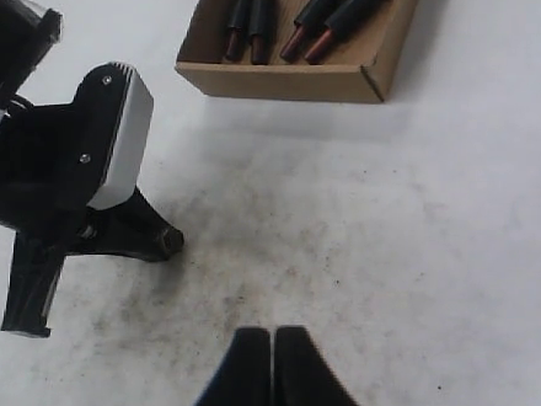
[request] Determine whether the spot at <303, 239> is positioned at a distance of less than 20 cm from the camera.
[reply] no
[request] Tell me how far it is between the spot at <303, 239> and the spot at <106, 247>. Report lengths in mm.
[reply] 119 mm
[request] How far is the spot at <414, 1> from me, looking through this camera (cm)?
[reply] 40.1 cm
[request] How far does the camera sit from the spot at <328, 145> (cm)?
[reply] 39.3 cm
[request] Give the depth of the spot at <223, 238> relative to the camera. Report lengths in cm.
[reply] 40.2 cm
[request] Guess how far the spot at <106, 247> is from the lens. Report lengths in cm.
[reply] 35.9 cm
